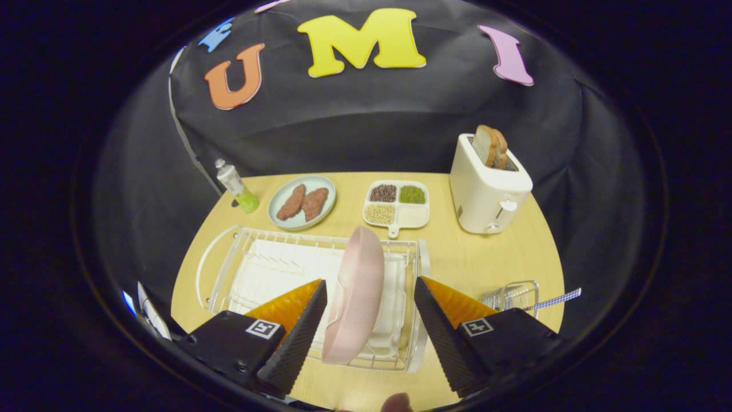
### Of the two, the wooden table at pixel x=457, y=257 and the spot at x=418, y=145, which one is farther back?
That would be the spot at x=418, y=145.

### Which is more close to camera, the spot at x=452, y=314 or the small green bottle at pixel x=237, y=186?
Pretty sure it's the spot at x=452, y=314.

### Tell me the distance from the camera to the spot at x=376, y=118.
Somewhere near 51.7 cm.

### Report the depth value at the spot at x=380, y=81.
That's 41.0 cm.

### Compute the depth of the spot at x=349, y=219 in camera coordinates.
Somewhere near 46.5 cm.

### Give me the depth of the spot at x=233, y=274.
Roughly 35.1 cm from the viewpoint.

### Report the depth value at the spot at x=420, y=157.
The spot at x=420, y=157 sits about 61.6 cm away.

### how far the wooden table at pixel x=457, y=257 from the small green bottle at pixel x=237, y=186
Roughly 62.0 cm.

